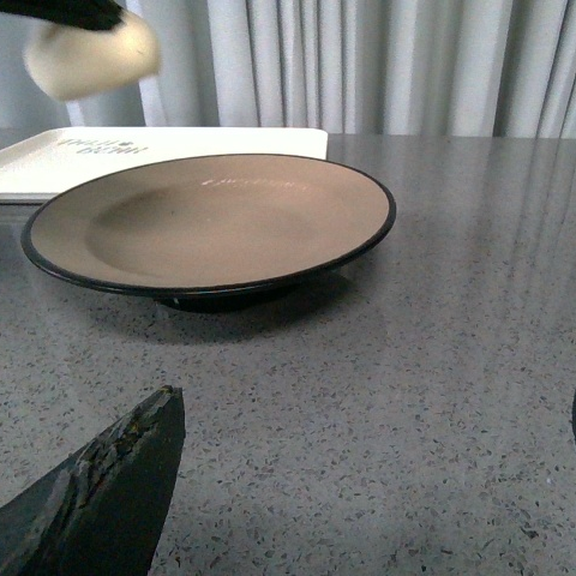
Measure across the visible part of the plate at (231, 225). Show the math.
True size ≈ 21.2 cm
Edge pixels: (21, 240), (395, 213)
Size in pixels = sqrt((395 - 21)^2 + (240 - 213)^2) = 375 px
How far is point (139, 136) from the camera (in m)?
0.655
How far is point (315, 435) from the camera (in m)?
0.203
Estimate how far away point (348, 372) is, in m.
0.239
